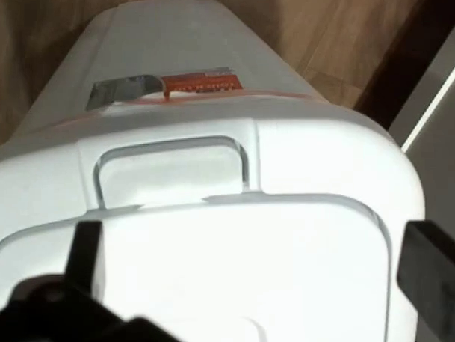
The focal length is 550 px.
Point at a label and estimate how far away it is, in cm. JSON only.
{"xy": [114, 90], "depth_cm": 41.3}
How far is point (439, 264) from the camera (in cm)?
13.9
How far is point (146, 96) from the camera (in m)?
0.373
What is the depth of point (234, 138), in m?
0.305
